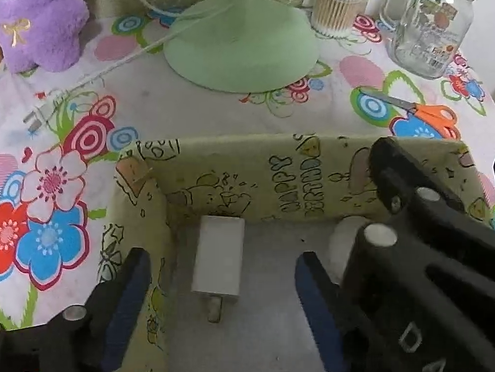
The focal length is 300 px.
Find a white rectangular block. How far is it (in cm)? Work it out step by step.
Location: (217, 262)
Endpoints: (214, 294), (223, 217)
Size in the image = sqrt((223 - 214)**2 + (294 - 217)**2) = 78 px
Physical size ~ 4.4 cm
Distance = focal length * physical size / size in the image = 300 * 4.4 / 78 = 16.9 cm
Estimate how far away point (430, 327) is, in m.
0.04
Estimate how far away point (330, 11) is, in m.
0.30
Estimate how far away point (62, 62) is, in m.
0.31
